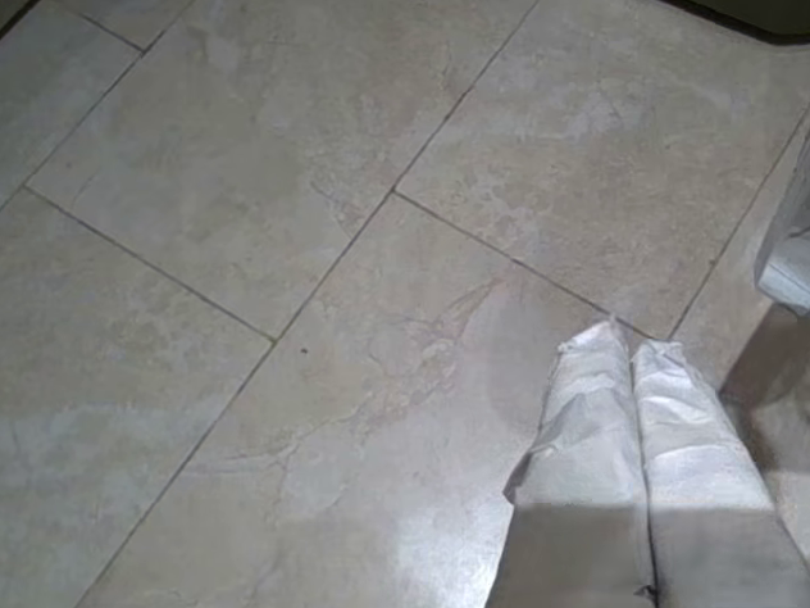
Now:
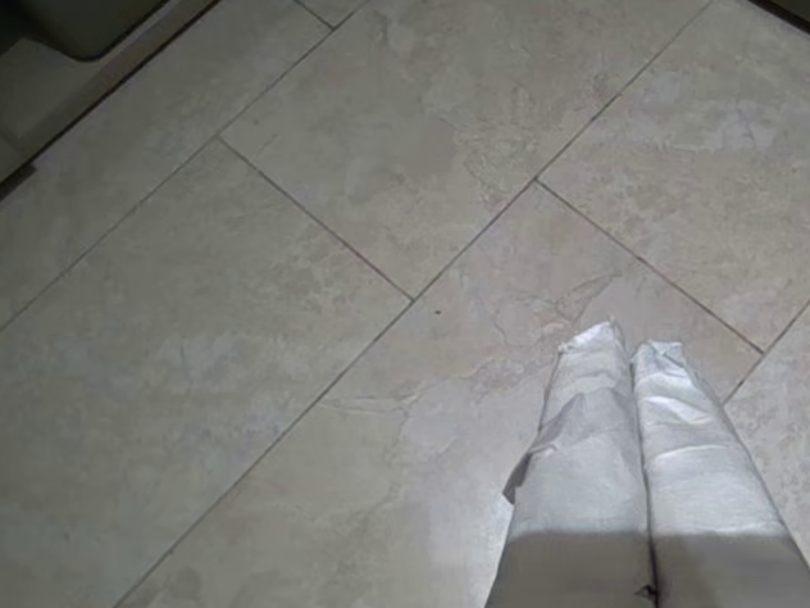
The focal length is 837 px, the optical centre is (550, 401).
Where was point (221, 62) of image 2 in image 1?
[17, 102]
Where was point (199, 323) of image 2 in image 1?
[31, 402]
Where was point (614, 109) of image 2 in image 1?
[468, 104]
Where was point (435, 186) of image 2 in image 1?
[282, 212]
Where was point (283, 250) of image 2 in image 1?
[119, 305]
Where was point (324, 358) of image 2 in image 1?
[183, 420]
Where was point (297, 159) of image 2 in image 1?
[122, 201]
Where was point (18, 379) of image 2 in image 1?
out of view
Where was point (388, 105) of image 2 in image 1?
[218, 129]
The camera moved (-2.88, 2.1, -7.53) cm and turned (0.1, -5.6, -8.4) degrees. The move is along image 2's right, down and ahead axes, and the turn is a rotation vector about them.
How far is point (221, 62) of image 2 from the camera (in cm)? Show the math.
Match in image 1: (17, 102)
Lens distortion: small
Corrected for the turn = (17, 102) rotated by (-0.1, 5.6, 8.4) degrees = (171, 54)
Shift in x = 171 - 221 = -50 px
Pixels from centre = 171 - 550 = -379 px
Depth = (focal length × move right - pixels from centre × move ahead) / shift = (837 × (-2.88) - (-379) × (-7.53)) / (-50) = (-2410.56 - 2853.87) / (-50) = -5264.43 / (-50) = 105.3 cm
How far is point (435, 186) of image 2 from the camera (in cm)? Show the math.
Match in image 1: (282, 212)
Lens distortion: small
Corrected for the turn = (282, 212) rotated by (-0.1, 5.6, 8.4) degrees = (399, 188)
Shift in x = 399 - 435 = -36 px
Pixels from centre = 399 - 550 = -151 px
Depth = (focal length × move right - pixels from centre × move ahead) / shift = (837 × (-2.88) - (-151) × (-7.53)) / (-36) = (-2410.56 - 1137.03) / (-36) = -3547.59 / (-36) = 98.5 cm
